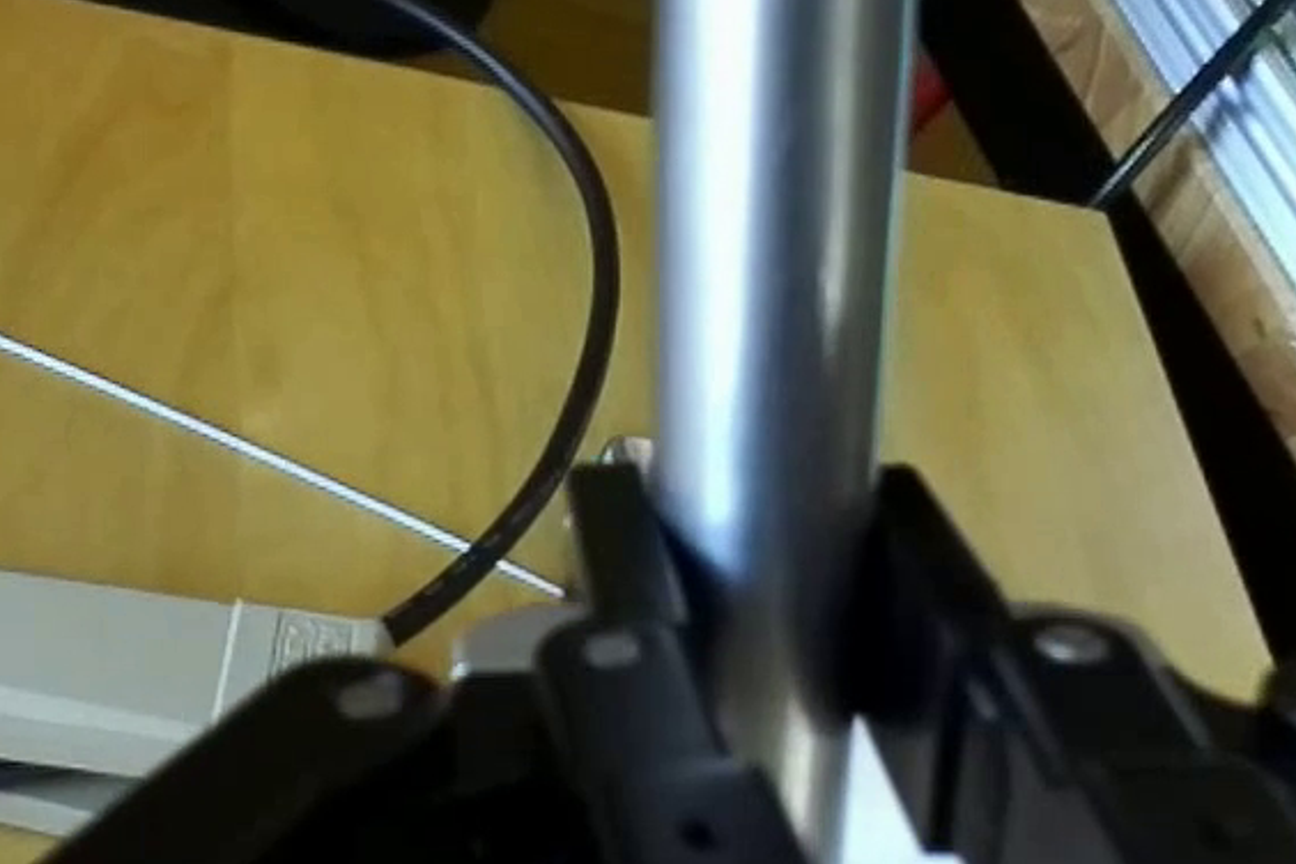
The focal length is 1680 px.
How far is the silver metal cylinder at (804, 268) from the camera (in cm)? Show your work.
Physical size ≈ 1.9 cm
Edge pixels: (659, 260), (891, 274)
Size in the image = √((891 - 659)² + (274 - 260)²) = 232 px
Depth = focal length · physical size / size in the image = 1680 · 1.9 / 232 = 13.8 cm
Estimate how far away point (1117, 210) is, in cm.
65.5
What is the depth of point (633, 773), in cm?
10.4
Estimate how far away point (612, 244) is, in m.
0.46
